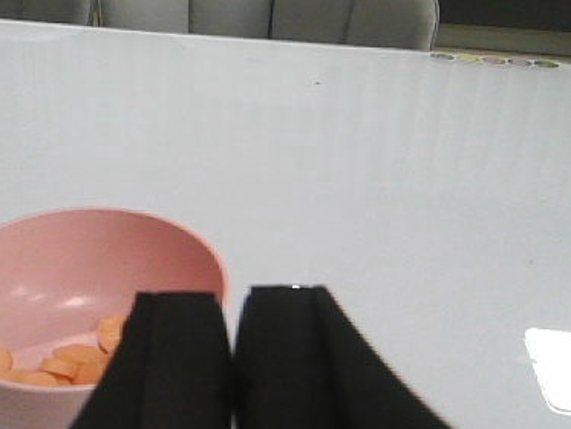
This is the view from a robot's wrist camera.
measured depth of pixel (261, 244) ... 491 millimeters
measured depth of pixel (6, 0) ... 1076 millimeters
measured depth of pixel (437, 285) ... 470 millimeters
measured depth of pixel (242, 224) ... 510 millimeters
measured depth of pixel (510, 201) ... 569 millimeters
measured depth of pixel (502, 221) ... 544 millimeters
camera range to pixel (103, 253) ... 408 millimeters
pixel (6, 0) to pixel (242, 224) dist ... 760 millimeters
